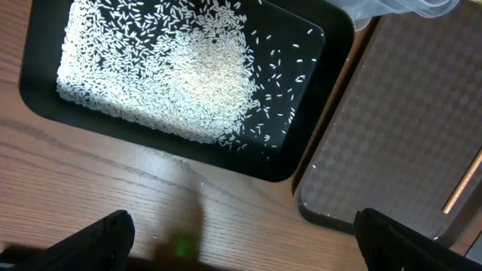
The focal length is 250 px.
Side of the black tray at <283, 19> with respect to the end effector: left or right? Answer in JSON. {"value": "right"}
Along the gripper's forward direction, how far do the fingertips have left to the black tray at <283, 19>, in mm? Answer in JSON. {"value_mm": 218}
